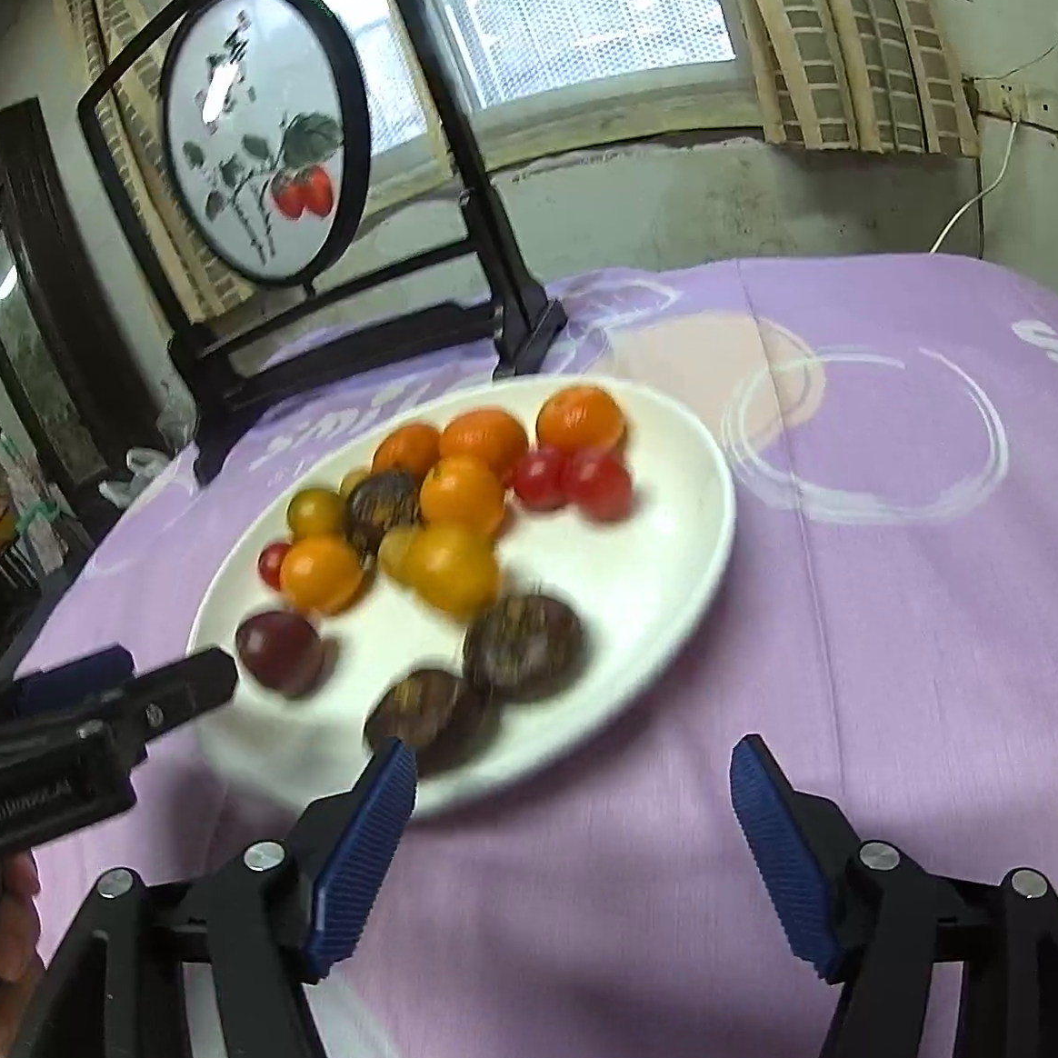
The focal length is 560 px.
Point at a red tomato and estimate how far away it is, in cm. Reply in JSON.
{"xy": [538, 474], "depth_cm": 24.4}
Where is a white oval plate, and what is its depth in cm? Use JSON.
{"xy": [644, 577], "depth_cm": 21.2}
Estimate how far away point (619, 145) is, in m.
0.706
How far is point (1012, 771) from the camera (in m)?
0.125
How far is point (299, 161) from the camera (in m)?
0.267
